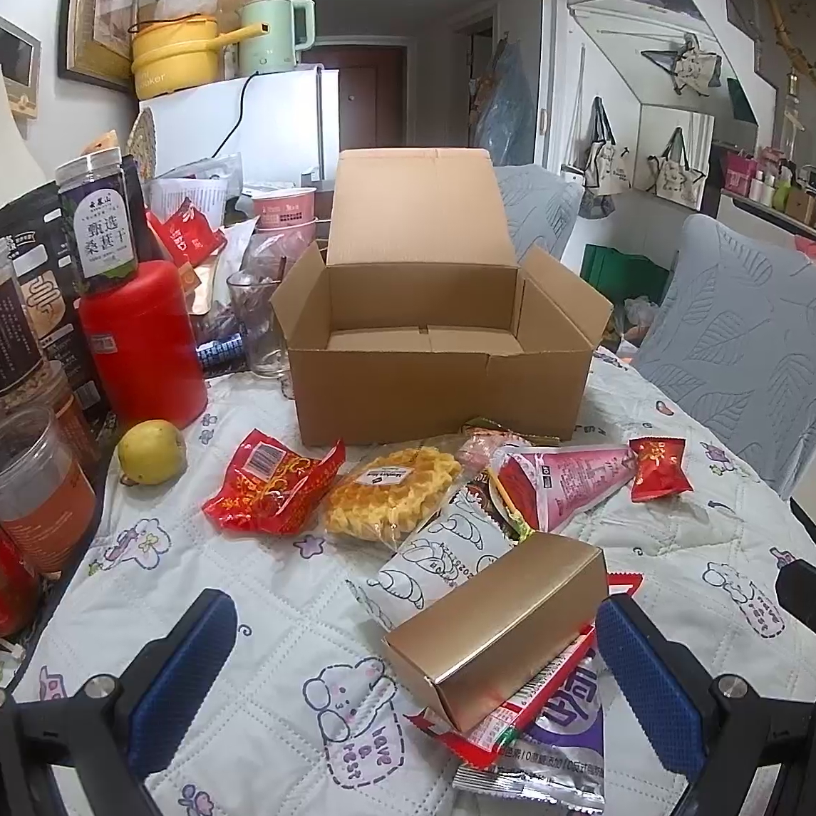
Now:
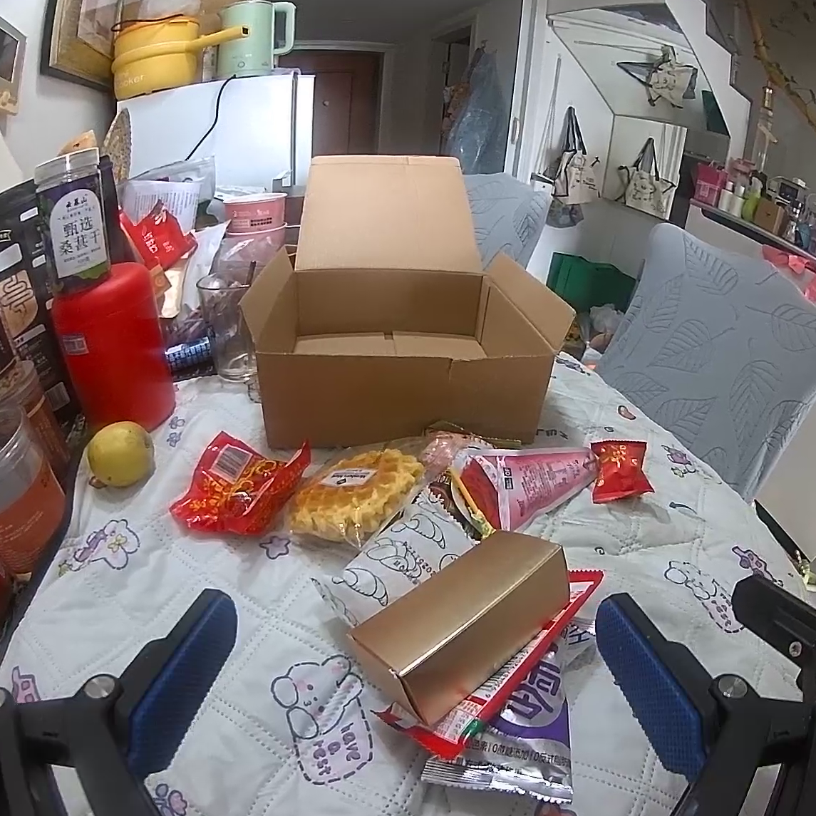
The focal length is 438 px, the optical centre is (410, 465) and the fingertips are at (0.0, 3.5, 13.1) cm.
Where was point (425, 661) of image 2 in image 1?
[462, 668]
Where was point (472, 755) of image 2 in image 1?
[504, 763]
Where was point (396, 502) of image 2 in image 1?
[433, 502]
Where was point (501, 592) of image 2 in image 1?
[540, 597]
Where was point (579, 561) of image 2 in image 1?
[618, 563]
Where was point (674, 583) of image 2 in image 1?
[712, 586]
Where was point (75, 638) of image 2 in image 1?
[103, 640]
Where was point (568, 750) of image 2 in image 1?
[601, 759]
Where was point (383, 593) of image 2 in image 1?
[418, 595]
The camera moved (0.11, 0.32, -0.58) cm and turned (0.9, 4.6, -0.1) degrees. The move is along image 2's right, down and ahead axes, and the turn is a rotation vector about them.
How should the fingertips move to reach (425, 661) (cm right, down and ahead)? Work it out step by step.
Match in image 1: (462, 668)
Lens distortion: too large to triangulate
Depth ≈ 15.5 cm
Right of the camera ≈ 0.6 cm
Down from the camera ≈ 7.5 cm
Offset = (right, down, depth) - fingertips = (0.6, 7.5, 15.5) - (0.0, 3.5, 13.1) = (0.6, 4.0, 2.4) cm
Is that point where the fingertips would close? no
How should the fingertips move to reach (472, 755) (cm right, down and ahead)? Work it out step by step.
Match in image 1: (504, 763)
Lens distortion: too large to triangulate
Depth ≈ 16.1 cm
Right of the camera ≈ 2.7 cm
Down from the camera ≈ 12.8 cm
Offset = (right, down, depth) - fingertips = (2.7, 12.8, 16.1) - (0.0, 3.5, 13.1) = (2.7, 9.3, 3.0) cm
Is that point where the fingertips would close? no
